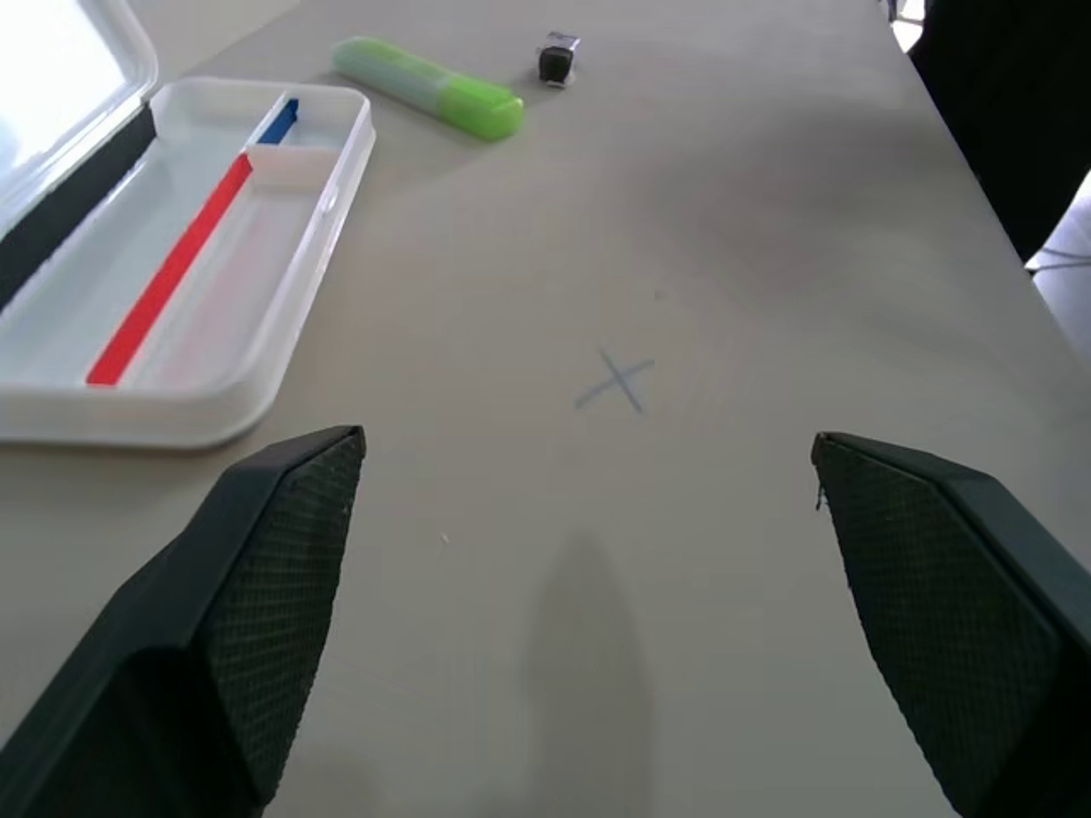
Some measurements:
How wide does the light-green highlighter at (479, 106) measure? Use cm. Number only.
2.3
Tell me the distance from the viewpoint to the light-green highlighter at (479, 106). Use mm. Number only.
312
